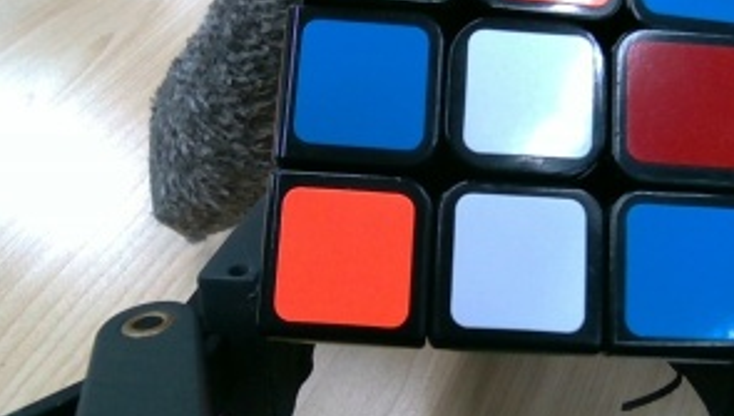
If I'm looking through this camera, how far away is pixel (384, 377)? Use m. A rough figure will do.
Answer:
roughly 0.15 metres
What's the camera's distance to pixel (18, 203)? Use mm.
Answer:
roughly 230 millimetres
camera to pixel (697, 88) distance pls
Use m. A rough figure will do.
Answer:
roughly 0.06 metres
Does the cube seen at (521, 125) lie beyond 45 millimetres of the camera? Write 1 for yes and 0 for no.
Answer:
1
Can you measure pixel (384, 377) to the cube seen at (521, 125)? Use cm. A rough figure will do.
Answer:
roughly 11 centimetres
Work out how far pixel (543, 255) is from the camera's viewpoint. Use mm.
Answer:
roughly 61 millimetres
